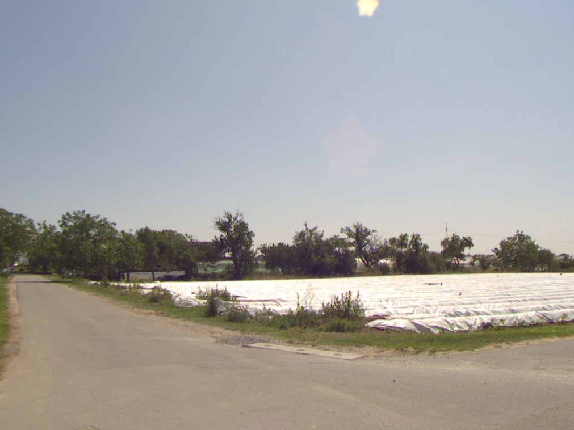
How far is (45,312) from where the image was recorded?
19.9m

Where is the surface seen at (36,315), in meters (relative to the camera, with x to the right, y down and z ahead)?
(-8.44, 3.26, 18.46)

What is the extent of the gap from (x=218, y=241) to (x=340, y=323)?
66.3 m

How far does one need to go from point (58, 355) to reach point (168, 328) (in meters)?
4.67

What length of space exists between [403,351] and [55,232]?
66.1m

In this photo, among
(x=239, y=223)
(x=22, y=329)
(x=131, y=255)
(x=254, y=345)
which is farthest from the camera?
(x=239, y=223)

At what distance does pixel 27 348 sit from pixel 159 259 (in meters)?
62.3

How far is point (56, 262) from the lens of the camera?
6345 centimetres

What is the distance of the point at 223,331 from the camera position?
14.3 m

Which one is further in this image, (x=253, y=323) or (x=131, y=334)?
(x=253, y=323)

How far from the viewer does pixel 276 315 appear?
17.8 meters

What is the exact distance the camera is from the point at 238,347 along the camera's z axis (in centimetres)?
1131

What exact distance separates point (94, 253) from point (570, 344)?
59.6m

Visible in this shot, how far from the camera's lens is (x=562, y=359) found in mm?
9203

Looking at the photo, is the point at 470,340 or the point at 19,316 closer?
the point at 470,340

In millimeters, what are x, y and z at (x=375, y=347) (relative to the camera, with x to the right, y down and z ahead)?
(1734, 2516, 11049)

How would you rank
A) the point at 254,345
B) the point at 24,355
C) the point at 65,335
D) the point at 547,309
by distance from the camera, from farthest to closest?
the point at 547,309 > the point at 65,335 > the point at 254,345 > the point at 24,355

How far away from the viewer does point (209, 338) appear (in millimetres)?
12655

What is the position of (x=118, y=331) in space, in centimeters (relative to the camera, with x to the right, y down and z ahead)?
(-420, 279, 1371)

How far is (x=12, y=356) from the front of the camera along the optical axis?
10.1 meters

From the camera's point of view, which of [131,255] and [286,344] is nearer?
[286,344]

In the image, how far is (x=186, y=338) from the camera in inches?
490

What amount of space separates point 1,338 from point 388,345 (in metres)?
8.47
